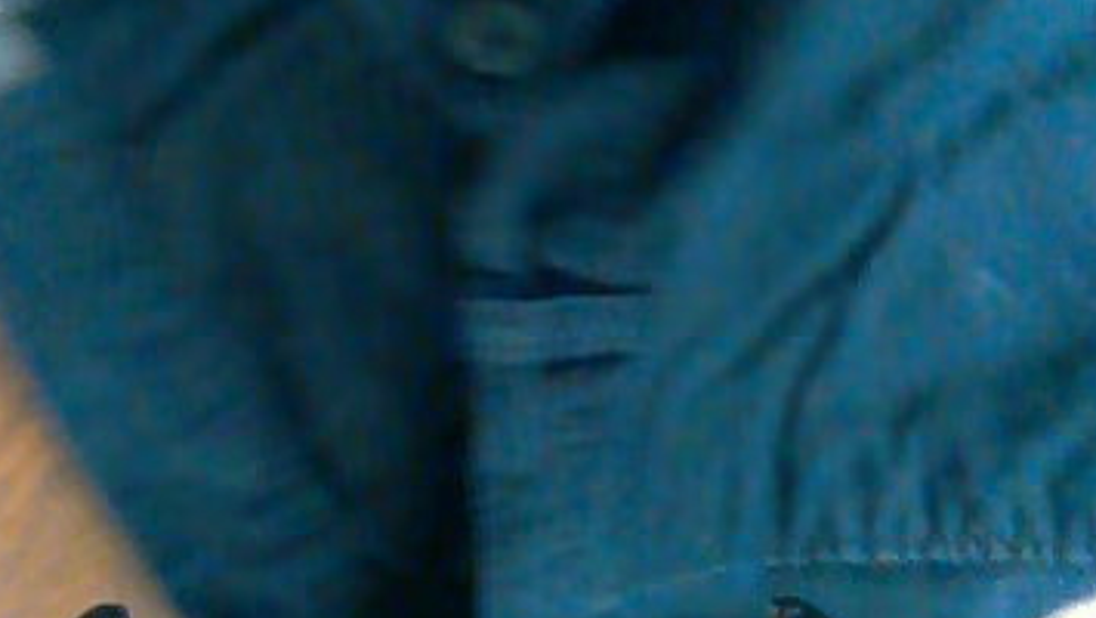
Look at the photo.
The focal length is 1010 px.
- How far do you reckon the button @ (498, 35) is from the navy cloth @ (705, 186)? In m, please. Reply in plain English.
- About 0.056 m.
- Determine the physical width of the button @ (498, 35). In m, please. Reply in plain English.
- Just about 0.022 m.
